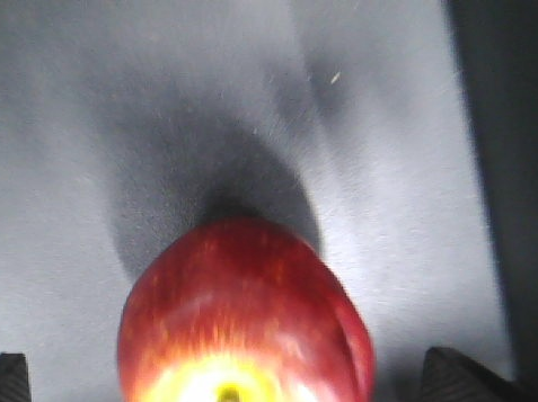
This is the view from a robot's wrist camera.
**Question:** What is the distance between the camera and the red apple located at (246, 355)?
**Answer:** The camera is separated from the red apple located at (246, 355) by 133 mm.

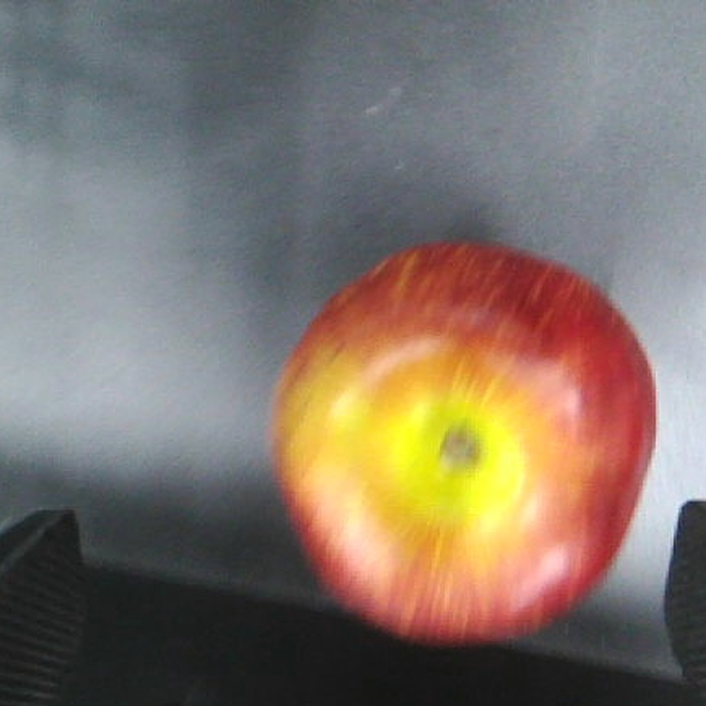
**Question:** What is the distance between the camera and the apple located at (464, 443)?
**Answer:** The camera is separated from the apple located at (464, 443) by 132 mm.

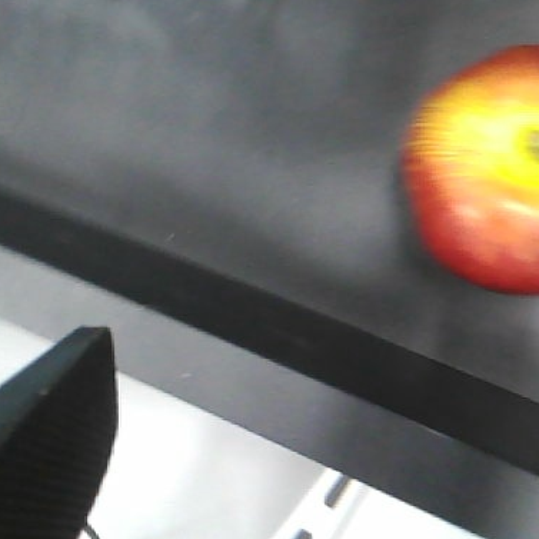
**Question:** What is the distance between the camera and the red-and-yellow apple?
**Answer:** The camera is separated from the red-and-yellow apple by 197 mm.

